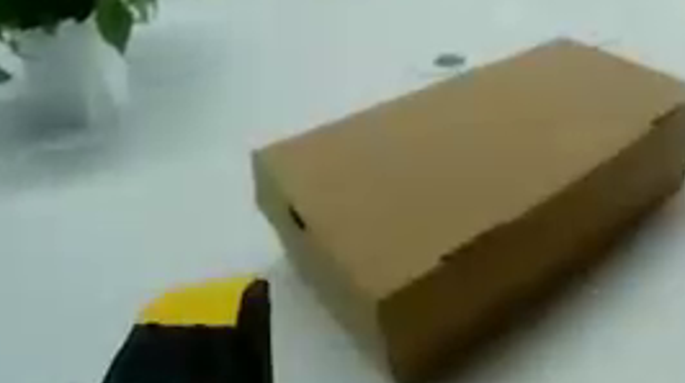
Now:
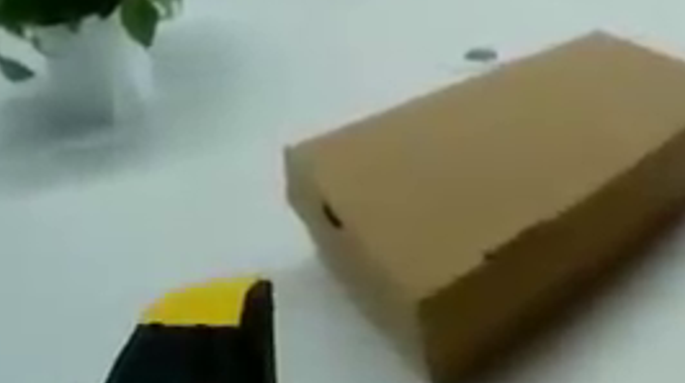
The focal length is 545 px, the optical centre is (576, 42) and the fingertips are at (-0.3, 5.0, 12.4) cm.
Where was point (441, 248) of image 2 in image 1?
[401, 251]
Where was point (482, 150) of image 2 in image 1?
[444, 154]
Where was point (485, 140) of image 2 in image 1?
[447, 144]
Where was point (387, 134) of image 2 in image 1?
[353, 139]
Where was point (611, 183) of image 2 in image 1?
[569, 189]
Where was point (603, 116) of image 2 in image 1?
[564, 122]
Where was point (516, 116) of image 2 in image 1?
[479, 122]
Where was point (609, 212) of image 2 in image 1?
[567, 216]
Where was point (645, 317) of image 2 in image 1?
[608, 319]
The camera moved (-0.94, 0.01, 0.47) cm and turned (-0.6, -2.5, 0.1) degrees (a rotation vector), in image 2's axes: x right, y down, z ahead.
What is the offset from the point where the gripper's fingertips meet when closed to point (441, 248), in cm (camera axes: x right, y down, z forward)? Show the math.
In image 1: (401, 251)
Lens distortion: too large to triangulate
Estimated depth ≈ 23.6 cm
Right of the camera ≈ -6.3 cm
Down from the camera ≈ 9.7 cm
From the fingertips = (right, down, depth) − fingertips = (-6.3, 9.7, 23.6) − (-0.3, 5.0, 12.4) = (-6.0, 4.7, 11.2) cm
Between the fingers? no
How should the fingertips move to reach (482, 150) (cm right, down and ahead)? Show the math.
In image 1: (444, 154)
Lens distortion: too large to triangulate
Estimated depth ≈ 31.6 cm
Right of the camera = (x − centre x) × depth / focal length = (482 − 576) × 31.6 / 545 = -5.5 cm
Down from the camera = (y − centre y) × depth / focal length = (150 − 42) × 31.6 / 545 = 6.3 cm
From the fingertips = (right, down, depth) − fingertips = (-5.5, 6.3, 31.6) − (-0.3, 5.0, 12.4) = (-5.2, 1.3, 19.2) cm
Between the fingers? no
